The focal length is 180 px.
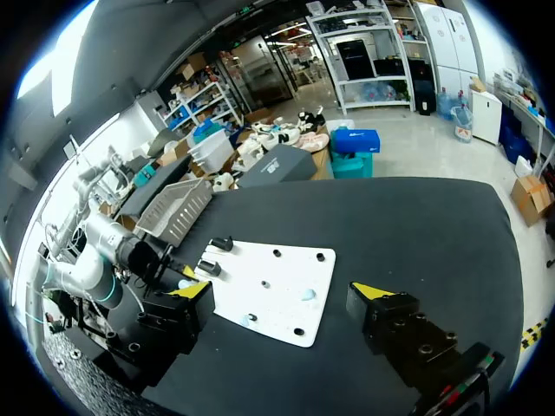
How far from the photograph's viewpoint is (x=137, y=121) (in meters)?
3.184

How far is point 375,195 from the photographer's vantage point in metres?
0.329

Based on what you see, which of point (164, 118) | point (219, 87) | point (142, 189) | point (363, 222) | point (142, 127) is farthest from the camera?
point (164, 118)

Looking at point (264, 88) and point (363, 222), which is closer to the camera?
point (363, 222)

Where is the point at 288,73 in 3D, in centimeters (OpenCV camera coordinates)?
(19.2, -398.0, 388.5)

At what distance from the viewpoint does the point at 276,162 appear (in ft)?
2.687

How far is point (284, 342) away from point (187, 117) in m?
4.668

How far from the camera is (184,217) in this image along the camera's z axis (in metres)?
0.507

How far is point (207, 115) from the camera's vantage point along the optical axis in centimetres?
329.7

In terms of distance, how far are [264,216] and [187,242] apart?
0.844 ft

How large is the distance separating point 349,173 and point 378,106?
7.766 feet

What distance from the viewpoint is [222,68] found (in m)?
2.332

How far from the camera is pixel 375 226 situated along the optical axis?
0.286 metres

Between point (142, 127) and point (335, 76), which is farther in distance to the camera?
point (142, 127)

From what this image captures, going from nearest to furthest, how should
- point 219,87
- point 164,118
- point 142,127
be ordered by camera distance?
point 219,87
point 142,127
point 164,118

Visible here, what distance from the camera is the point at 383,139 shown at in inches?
67.62

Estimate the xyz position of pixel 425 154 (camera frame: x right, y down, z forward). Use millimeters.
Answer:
(1434, -628, 1327)

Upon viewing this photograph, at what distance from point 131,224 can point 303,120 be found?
314.3 cm

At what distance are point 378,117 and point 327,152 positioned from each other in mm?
1902

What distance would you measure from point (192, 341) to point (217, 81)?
12.361 feet

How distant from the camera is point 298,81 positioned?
4.289m

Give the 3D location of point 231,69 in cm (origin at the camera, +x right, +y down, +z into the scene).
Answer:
(-93.7, -276.2, 249.2)

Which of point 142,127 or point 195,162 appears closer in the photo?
point 195,162
